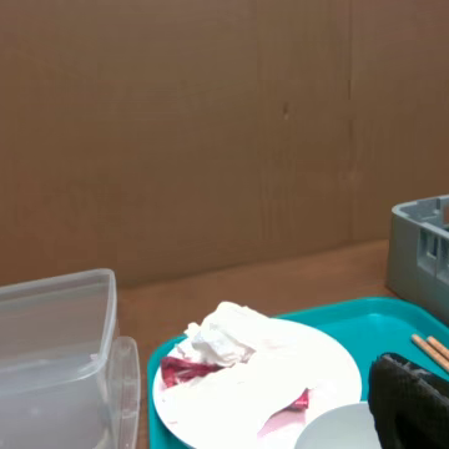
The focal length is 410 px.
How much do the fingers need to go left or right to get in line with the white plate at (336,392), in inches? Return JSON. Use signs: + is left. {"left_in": -5.4}
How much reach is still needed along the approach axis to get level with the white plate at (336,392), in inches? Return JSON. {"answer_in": 7.1}
